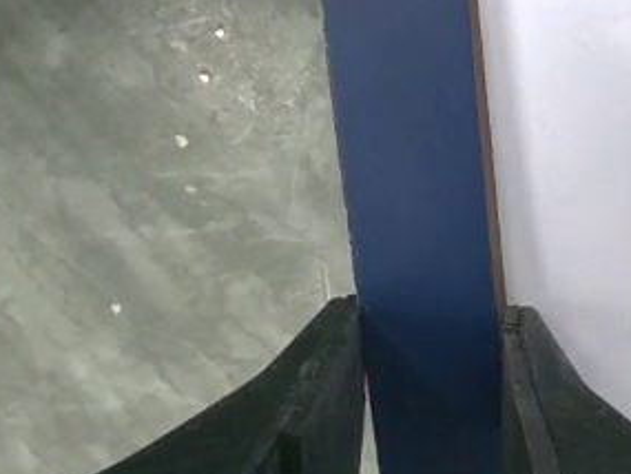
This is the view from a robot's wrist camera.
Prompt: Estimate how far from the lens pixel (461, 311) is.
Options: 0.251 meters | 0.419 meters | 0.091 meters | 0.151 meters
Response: 0.151 meters

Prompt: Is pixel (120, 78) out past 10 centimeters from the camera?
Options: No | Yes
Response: Yes

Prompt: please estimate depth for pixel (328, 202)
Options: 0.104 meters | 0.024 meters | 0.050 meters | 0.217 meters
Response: 0.217 meters

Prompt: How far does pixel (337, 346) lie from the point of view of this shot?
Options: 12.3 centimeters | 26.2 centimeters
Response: 12.3 centimeters

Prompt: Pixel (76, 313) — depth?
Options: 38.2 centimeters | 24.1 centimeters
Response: 24.1 centimeters

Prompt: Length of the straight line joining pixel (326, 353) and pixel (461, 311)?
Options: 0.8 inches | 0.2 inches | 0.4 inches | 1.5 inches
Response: 1.5 inches

